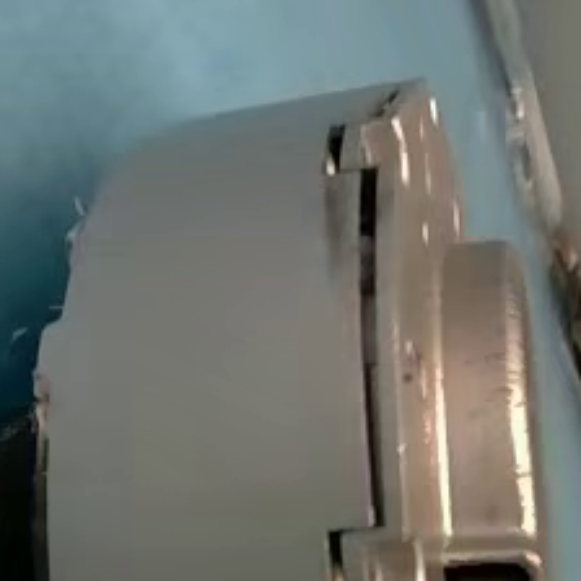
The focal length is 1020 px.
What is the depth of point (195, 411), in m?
0.079
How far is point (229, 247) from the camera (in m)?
0.085
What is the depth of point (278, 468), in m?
0.077
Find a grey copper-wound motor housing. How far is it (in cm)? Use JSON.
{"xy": [294, 512], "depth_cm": 7.6}
